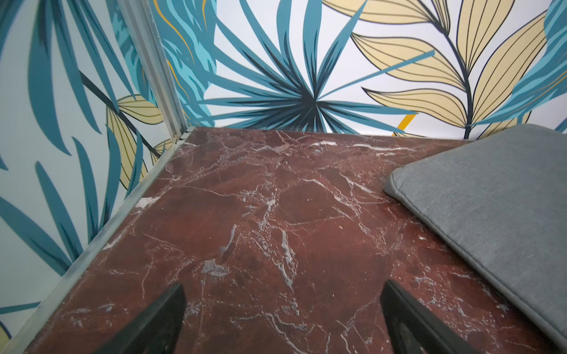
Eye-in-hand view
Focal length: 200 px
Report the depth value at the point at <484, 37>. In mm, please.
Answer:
~344mm.
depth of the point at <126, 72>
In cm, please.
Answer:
~34cm.
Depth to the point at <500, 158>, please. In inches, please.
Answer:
~12in.
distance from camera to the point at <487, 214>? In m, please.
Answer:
~0.23m.
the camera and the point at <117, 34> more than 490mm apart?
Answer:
No.
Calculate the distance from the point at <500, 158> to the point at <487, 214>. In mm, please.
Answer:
~146mm.
